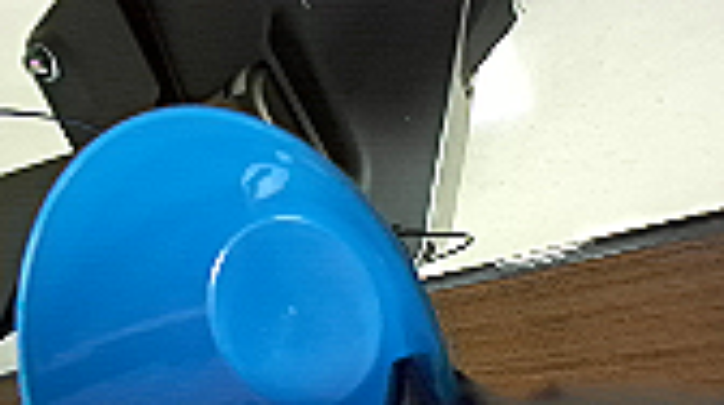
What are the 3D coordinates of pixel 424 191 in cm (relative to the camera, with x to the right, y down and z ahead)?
(6.9, -1.2, 42.6)

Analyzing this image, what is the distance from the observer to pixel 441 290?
2.765 ft

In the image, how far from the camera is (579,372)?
0.823m

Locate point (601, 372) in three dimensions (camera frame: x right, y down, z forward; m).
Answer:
(0.499, 0.355, 0.808)

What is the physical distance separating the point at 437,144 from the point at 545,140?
0.363 metres

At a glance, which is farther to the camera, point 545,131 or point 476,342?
point 476,342

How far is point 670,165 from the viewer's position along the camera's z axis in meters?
0.638

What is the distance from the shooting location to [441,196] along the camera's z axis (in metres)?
0.458

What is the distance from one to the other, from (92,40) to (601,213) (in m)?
0.852

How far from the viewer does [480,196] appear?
74.4 centimetres

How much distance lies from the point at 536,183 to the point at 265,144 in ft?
2.187

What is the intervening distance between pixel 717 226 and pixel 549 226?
251 millimetres

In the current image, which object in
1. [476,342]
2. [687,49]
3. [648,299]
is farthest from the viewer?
[476,342]

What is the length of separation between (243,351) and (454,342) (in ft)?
2.596

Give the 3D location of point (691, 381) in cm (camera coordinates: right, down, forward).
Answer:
(64.2, 34.8, 75.4)

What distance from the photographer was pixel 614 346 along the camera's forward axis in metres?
0.775

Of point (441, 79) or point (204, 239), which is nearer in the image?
point (204, 239)

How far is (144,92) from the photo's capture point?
53.3 centimetres

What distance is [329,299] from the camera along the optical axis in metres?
0.157

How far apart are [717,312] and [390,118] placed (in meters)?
0.719

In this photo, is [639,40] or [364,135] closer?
[364,135]

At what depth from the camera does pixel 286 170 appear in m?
0.147

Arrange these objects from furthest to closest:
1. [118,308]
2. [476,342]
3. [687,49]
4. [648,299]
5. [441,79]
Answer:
[476,342] > [648,299] > [687,49] > [441,79] > [118,308]
